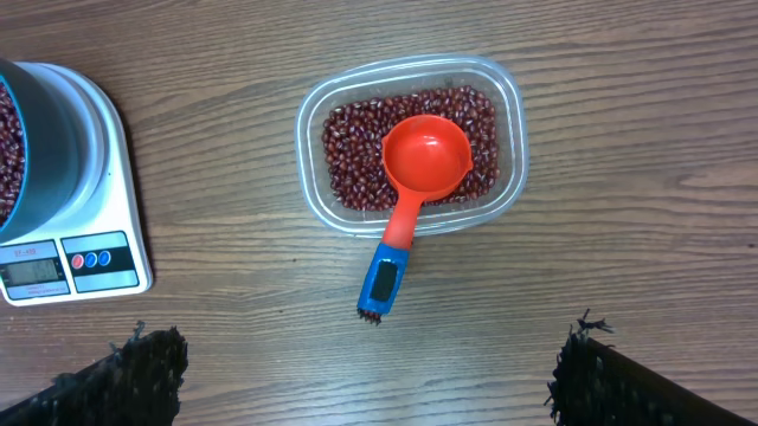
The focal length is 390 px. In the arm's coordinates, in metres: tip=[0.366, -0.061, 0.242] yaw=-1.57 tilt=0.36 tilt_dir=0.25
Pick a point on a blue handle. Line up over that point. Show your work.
Blue handle: at (383, 279)
Where the gripper would land: (399, 243)
Gap right in the picture: about -0.010 m
Gap up in the picture: about -0.023 m
Picture right, in the arm's axes = (cos(yaw), sin(yaw)) = (cos(-1.57), sin(-1.57)) = (0.001, -1.000)
Picture up, in the arm's axes = (-sin(yaw), cos(yaw)) = (1.000, 0.001)
Move = gap right * picture right + gap up * picture up = -0.010 * (0.001, -1.000) + (-0.023) * (1.000, 0.001) = (-0.023, 0.010) m
Goal = tip + move = (0.366, -0.061) + (-0.023, 0.010) = (0.343, -0.051) m
Length of the move = sqrt((-0.023)^2 + 0.010^2) = 0.025 m
Lined up already (within 0.02 m)? 0.025 >= 0.02, so no
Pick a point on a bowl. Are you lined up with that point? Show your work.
Bowl: at (393, 77)
Where the gripper would land: (399, 243)
Gap right in the picture: about -0.006 m
Gap up in the picture: about 0.115 m
Picture right, in the arm's axes = (cos(yaw), sin(yaw)) = (cos(-1.57), sin(-1.57)) = (0.001, -1.000)
Picture up, in the arm's axes = (-sin(yaw), cos(yaw)) = (1.000, 0.001)
Move = gap right * picture right + gap up * picture up = -0.006 * (0.001, -1.000) + 0.115 * (1.000, 0.001) = (0.115, 0.006) m
Goal = tip + move = (0.366, -0.061) + (0.115, 0.006) = (0.481, -0.055) m
Length of the move = sqrt(0.115^2 + 0.006^2) = 0.115 m
Lined up (within 0.02 m)? 0.115 >= 0.02, so no
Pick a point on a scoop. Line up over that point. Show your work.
Scoop: at (428, 148)
Where the gripper would land: (399, 243)
Gap right in the picture: about 0.019 m
Gap up in the picture: about 0.067 m
Picture right, in the arm's axes = (cos(yaw), sin(yaw)) = (cos(-1.57), sin(-1.57)) = (0.001, -1.000)
Picture up, in the arm's axes = (-sin(yaw), cos(yaw)) = (1.000, 0.001)
Move = gap right * picture right + gap up * picture up = 0.019 * (0.001, -1.000) + 0.067 * (1.000, 0.001) = (0.067, -0.019) m
Goal = tip + move = (0.366, -0.061) + (0.067, -0.019) = (0.433, -0.080) m
Length of the move = sqrt(0.067^2 + (-0.019)^2) = 0.070 m
Lined up already (within 0.02 m)? 0.070 >= 0.02, so no
